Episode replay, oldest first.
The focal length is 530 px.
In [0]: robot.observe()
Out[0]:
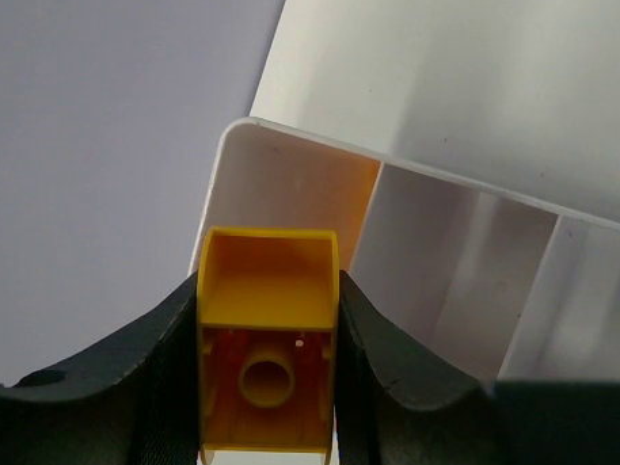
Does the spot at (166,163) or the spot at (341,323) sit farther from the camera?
the spot at (166,163)
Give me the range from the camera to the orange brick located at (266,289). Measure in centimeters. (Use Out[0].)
About 12.5 cm from the camera.
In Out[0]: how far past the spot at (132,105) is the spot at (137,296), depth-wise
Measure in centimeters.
It's 6.3 cm farther away.
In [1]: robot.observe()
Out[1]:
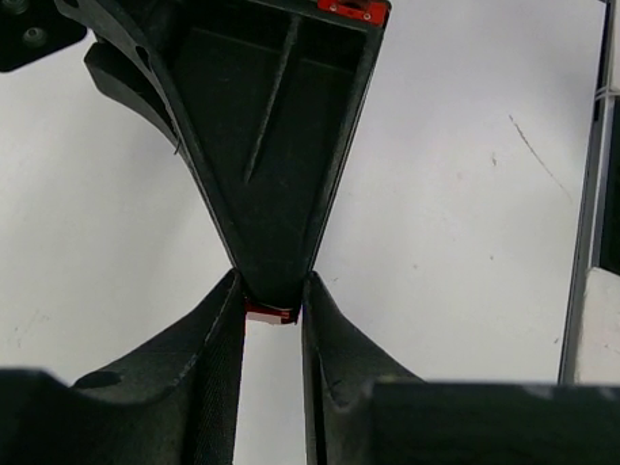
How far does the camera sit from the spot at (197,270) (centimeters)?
It's about 39.5 cm away.
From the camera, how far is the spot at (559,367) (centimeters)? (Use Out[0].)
Approximately 24.2 cm.
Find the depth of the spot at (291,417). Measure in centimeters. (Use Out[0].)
Maybe 12.6 cm.
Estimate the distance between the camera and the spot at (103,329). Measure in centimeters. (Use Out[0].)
It's roughly 32.1 cm from the lens.
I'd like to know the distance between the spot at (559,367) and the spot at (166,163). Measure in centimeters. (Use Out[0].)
Roughly 22.9 cm.
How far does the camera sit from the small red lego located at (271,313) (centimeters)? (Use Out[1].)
Somewhere near 10.9 cm.
